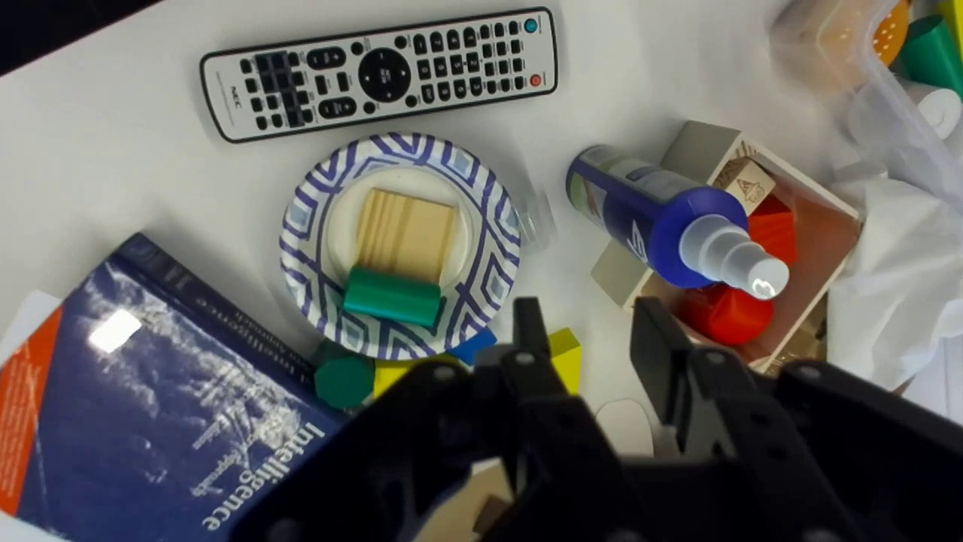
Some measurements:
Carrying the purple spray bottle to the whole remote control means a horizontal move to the left in the frame.
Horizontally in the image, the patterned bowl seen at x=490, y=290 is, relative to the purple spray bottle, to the left.
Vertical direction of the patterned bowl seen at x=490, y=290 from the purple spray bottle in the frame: down
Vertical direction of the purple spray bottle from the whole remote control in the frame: down
